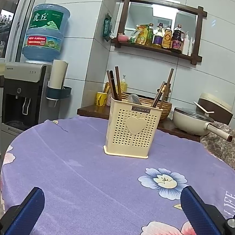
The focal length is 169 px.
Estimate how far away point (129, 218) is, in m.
0.253
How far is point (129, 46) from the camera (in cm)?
128.5
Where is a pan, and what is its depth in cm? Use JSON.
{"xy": [193, 122], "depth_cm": 91.0}
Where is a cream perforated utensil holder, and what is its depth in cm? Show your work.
Location: (130, 129)
Edges: (125, 156), (136, 104)
Span in the image = √((136 − 125)² + (156 − 104)²) = 53 px
Real span ≈ 15.2 cm
Distance = focal length × real span ÷ span in the image = 169 × 15.2 ÷ 53 = 48.5 cm
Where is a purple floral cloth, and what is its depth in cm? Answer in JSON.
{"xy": [100, 181], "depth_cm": 34.6}
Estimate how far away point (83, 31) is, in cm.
96.8
